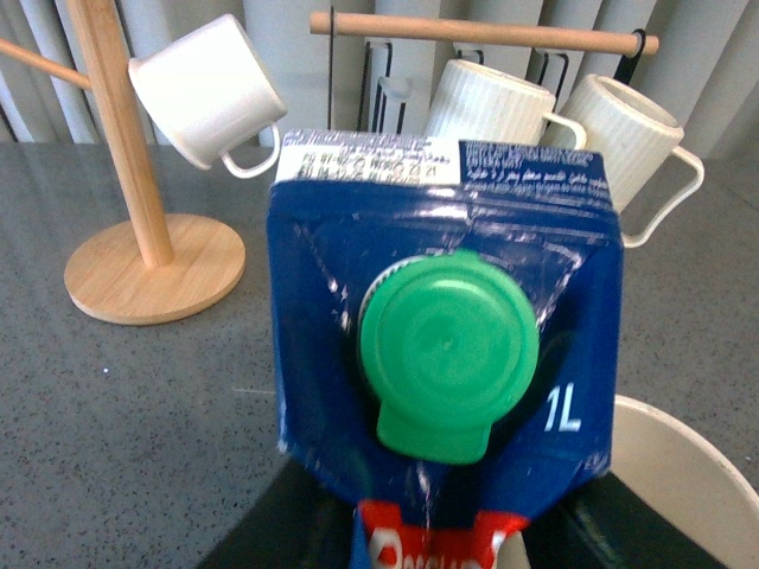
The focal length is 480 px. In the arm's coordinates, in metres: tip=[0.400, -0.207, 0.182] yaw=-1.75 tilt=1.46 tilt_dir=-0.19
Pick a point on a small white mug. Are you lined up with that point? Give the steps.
Small white mug: pixel (206, 91)
Going straight down, the gripper lands at: (420, 391)
Error right in the image: about -0.109 m
Error up in the image: about 0.215 m
Image right, in the arm's axes = (cos(yaw), sin(yaw)) = (cos(-1.75), sin(-1.75)) = (-0.178, -0.984)
Image up, in the arm's axes = (-sin(yaw), cos(yaw)) = (0.984, -0.178)
Move = error right * image right + error up * image up = -0.109 * (-0.178, -0.984) + 0.215 * (0.984, -0.178) = (0.231, 0.069) m
Target = tip + move = (0.400, -0.207) + (0.231, 0.069) = (0.631, -0.138) m
Length of the move = sqrt(0.231^2 + 0.069^2) = 0.241 m
Lined up (within 0.02 m)? 0.241 >= 0.02, so no
